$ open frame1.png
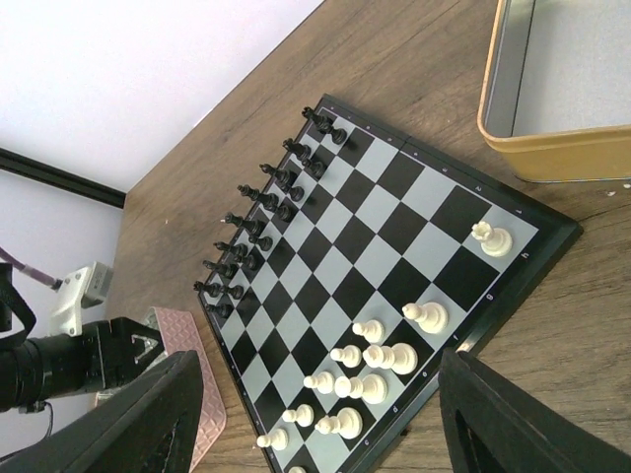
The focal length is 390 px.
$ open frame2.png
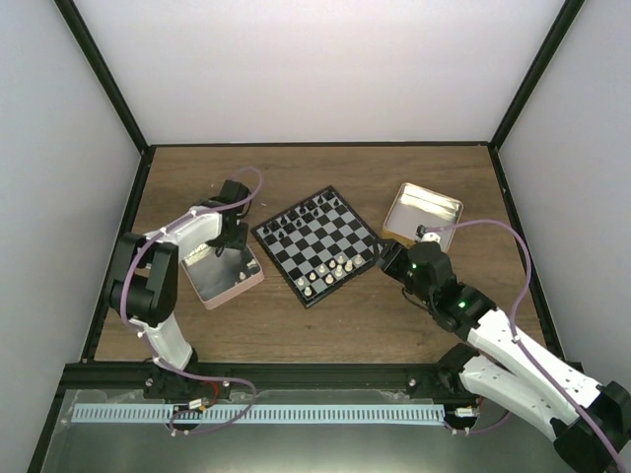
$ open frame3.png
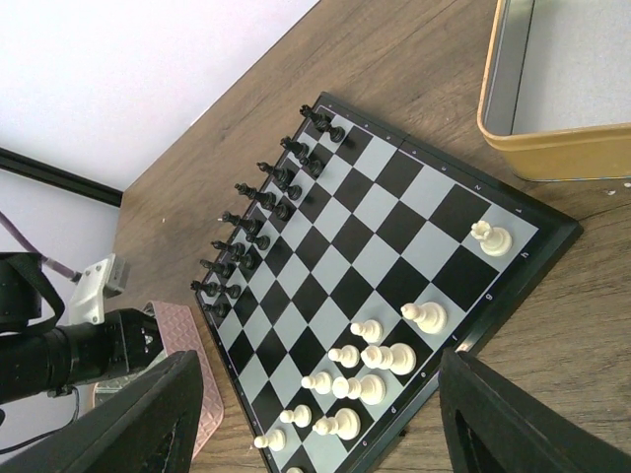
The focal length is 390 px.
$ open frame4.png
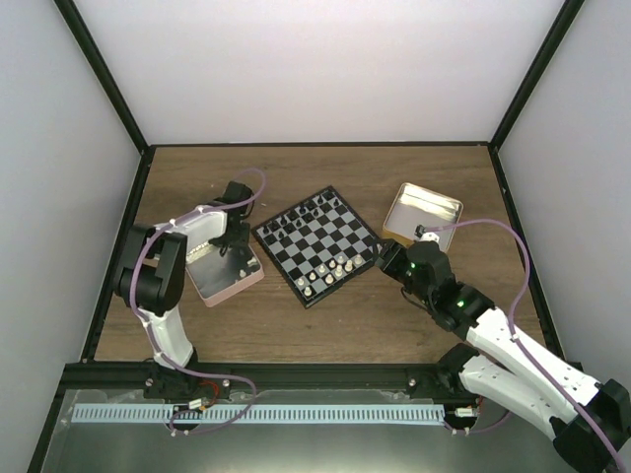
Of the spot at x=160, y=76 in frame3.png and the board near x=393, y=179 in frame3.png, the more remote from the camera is the spot at x=160, y=76 in frame3.png.
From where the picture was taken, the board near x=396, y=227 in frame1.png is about 29.3 centimetres away.
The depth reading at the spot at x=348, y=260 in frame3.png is 31.1 centimetres.
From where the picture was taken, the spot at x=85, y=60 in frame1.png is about 57.6 centimetres away.
